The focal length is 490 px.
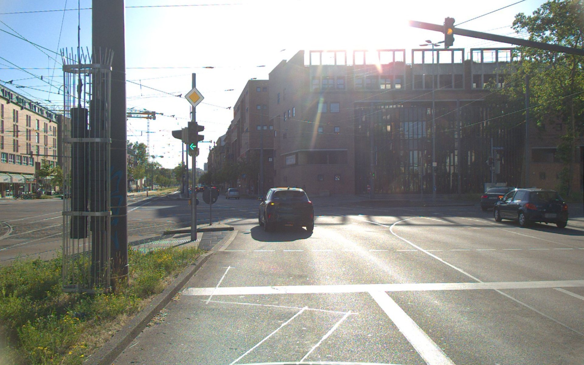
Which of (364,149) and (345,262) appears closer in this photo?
(345,262)

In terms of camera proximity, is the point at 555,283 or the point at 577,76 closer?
the point at 555,283

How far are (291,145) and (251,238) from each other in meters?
61.8

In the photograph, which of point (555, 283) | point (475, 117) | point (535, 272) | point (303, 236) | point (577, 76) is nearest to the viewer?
point (555, 283)

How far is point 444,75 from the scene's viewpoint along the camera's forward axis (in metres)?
75.2

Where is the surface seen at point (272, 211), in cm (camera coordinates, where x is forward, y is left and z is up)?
(1621, 81, -100)

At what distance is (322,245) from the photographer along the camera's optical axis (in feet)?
40.7

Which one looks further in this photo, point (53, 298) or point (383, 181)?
point (383, 181)

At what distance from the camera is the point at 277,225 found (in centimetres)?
1659

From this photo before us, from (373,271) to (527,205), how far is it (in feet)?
44.0

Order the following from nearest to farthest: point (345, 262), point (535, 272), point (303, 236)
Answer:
point (535, 272), point (345, 262), point (303, 236)

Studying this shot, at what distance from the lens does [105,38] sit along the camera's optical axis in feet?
22.0

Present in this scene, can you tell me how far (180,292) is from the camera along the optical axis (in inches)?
265

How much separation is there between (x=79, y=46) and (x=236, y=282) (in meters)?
3.90

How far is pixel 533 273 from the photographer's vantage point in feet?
28.5

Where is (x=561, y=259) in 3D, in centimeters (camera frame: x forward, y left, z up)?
(1045, -563, -161)

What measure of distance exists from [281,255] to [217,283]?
9.76 ft

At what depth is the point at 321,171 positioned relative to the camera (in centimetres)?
7062

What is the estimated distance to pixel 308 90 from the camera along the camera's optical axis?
236ft

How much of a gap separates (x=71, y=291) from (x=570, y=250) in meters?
11.0

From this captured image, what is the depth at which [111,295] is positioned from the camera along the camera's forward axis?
6069mm

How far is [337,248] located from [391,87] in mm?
62844

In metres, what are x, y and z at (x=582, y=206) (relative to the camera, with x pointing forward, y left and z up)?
(31.18, -18.14, -1.65)
